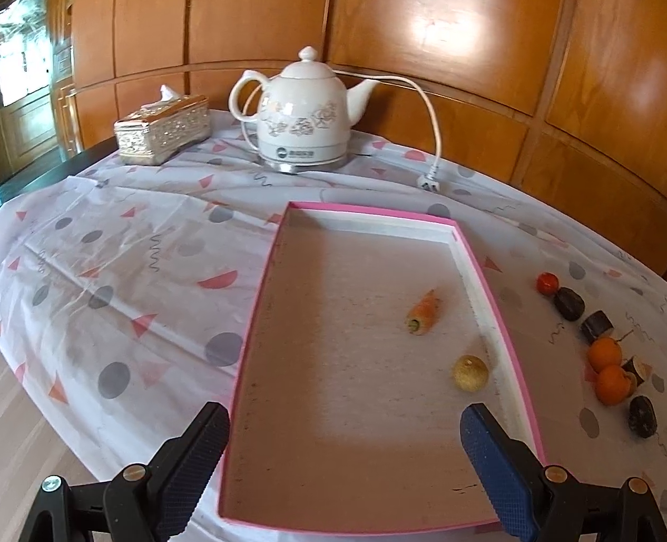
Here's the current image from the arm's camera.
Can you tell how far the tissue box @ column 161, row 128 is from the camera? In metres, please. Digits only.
0.488
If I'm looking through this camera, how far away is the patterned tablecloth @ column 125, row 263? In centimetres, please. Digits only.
29.8
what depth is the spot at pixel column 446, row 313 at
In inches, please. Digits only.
10.7
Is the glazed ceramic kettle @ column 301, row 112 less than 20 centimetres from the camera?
Nope.
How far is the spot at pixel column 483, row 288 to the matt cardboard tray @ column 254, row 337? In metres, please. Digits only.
0.196
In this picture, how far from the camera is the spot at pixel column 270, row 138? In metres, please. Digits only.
0.462
